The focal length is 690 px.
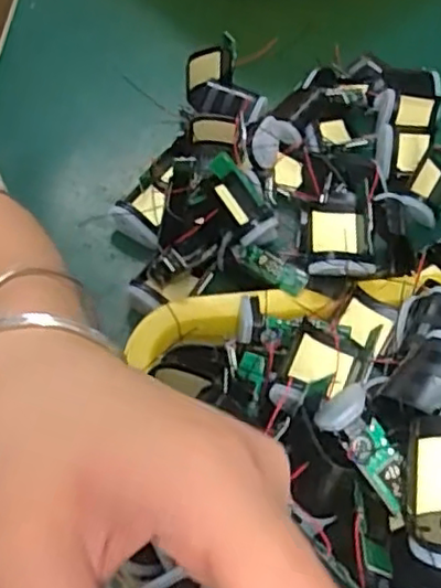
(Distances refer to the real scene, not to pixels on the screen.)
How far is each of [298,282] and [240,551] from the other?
24.1 cm

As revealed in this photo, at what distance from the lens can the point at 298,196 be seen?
0.429 metres

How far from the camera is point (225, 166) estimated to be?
385mm

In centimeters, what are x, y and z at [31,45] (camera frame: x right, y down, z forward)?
(-13.9, -18.3, 49.7)

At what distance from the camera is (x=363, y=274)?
1.184ft

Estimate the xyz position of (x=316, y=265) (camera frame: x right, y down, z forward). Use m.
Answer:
(0.050, -0.016, 0.359)

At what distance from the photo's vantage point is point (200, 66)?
0.446 m

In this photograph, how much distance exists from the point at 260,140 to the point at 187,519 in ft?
0.932

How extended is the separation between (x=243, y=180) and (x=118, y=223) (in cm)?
8.1

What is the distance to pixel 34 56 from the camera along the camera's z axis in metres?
0.492

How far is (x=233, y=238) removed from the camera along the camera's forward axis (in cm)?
37.6

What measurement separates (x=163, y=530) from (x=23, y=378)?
59 millimetres

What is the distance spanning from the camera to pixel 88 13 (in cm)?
51.7

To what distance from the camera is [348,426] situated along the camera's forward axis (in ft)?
0.827

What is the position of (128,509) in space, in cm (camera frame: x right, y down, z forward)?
(-1.8, 4.2, 15.1)

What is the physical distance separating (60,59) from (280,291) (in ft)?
0.839

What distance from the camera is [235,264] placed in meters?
0.381

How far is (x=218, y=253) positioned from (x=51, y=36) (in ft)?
0.800
